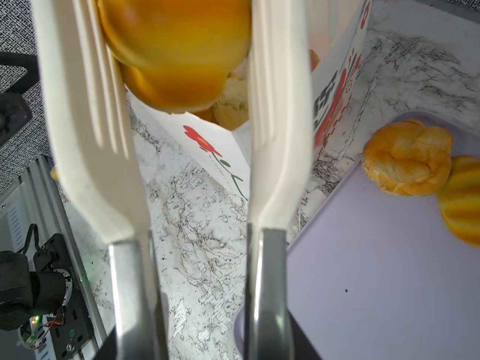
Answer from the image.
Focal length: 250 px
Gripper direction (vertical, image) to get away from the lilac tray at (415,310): up.
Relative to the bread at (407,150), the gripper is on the left.
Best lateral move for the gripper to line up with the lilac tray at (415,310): right.
